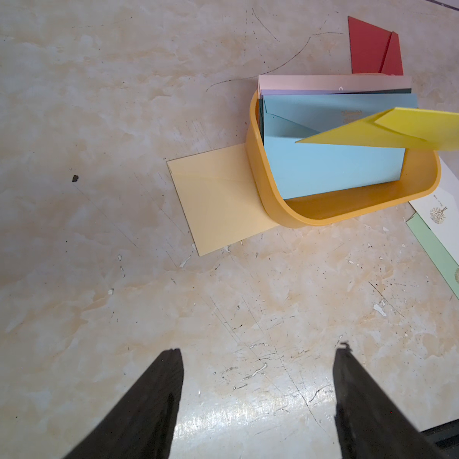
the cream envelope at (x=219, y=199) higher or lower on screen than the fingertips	higher
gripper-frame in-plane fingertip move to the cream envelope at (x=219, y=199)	left 3.8 centimeters, down 2.9 centimeters
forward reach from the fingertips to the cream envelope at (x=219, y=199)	22.2 centimeters
